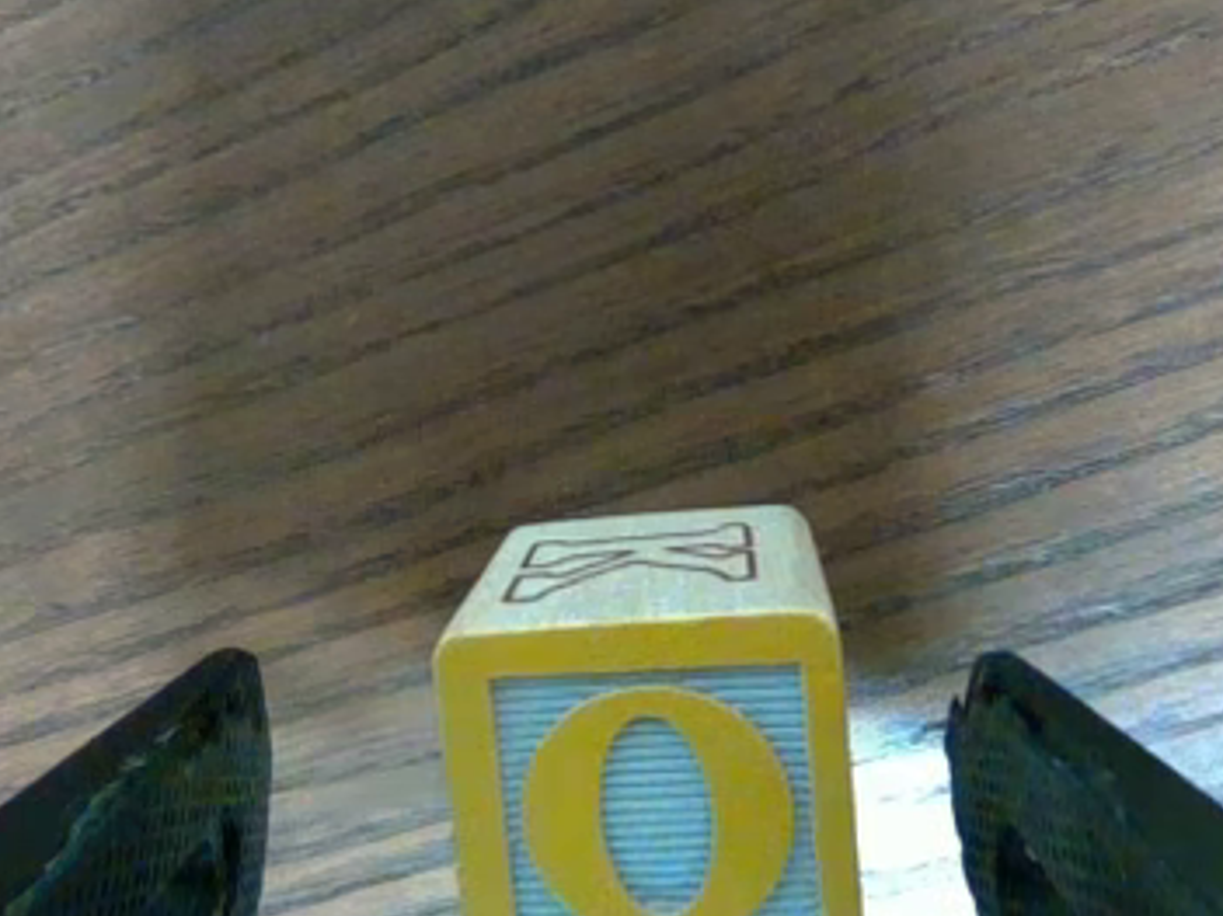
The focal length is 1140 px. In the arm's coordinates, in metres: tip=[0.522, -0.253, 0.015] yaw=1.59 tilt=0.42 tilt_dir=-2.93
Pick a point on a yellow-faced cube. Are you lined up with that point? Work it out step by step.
Yellow-faced cube: pixel (642, 694)
Where the gripper would land: (589, 719)
Gap right in the picture ≈ 0.005 m
Gap up in the picture ≈ 0.008 m
Picture right, in the arm's axes = (cos(yaw), sin(yaw)) = (cos(1.59), sin(1.59)) = (-0.019, 1.000)
Picture up, in the arm's axes = (-sin(yaw), cos(yaw)) = (-1.000, -0.019)
Move = gap right × picture right + gap up × picture up = 0.005 × (-0.019, 1.000) + 0.008 × (-1.000, -0.019) = (-0.008, 0.005) m
Target = tip + move = (0.522, -0.253) + (-0.008, 0.005) = (0.514, -0.248) m
Distance to move = √((-0.008)² + 0.005²) = 0.009 m
Lined up (within 0.02 m)? 0.009 < 0.02, so yes
